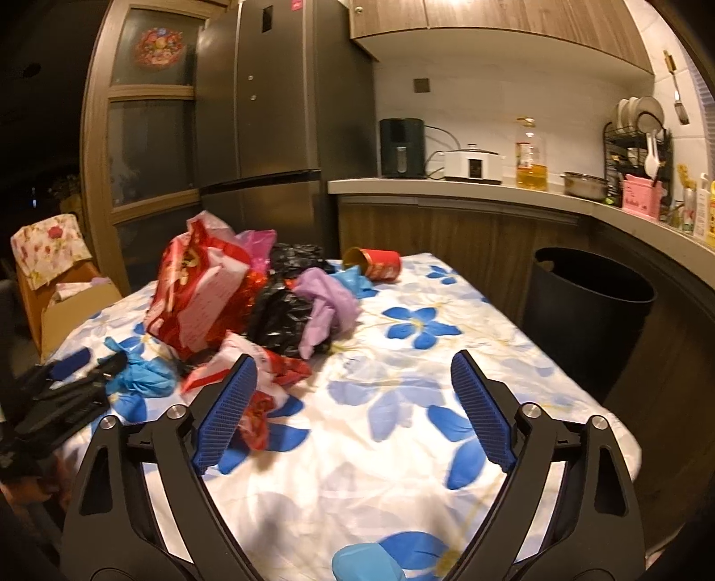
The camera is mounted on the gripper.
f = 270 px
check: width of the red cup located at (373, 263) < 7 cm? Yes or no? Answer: Yes
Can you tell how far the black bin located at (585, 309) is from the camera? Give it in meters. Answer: About 0.230 m
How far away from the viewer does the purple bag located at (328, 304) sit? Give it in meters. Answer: About 0.283 m
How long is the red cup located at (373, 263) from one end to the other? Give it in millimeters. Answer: About 103 mm
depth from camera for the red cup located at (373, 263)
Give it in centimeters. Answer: About 41.4 cm
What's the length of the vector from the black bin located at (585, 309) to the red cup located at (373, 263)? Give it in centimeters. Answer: About 30.9 cm
